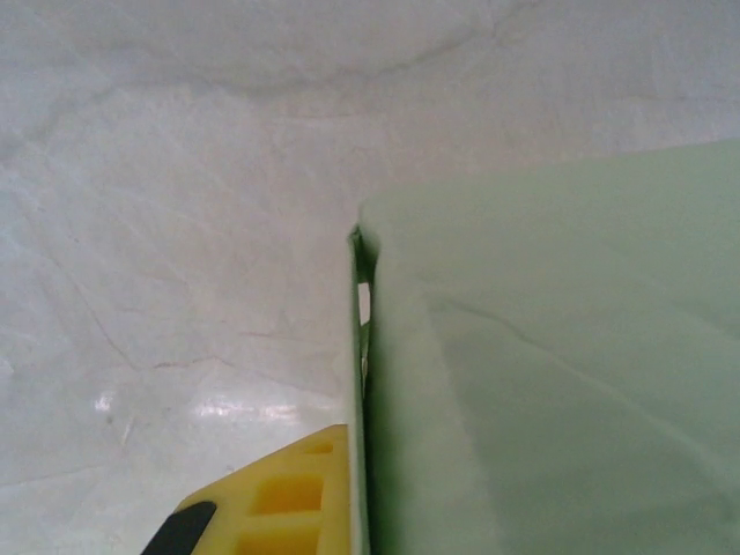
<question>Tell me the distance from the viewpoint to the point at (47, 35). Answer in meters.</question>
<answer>0.167 meters</answer>
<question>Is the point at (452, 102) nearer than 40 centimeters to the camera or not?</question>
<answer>yes</answer>
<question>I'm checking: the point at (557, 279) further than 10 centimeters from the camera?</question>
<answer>yes</answer>
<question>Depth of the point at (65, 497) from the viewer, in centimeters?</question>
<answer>21.0 centimeters</answer>
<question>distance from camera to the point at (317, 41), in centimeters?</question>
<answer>18.5 centimeters</answer>
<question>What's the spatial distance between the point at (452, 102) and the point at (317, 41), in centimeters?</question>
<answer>6.4 centimeters</answer>
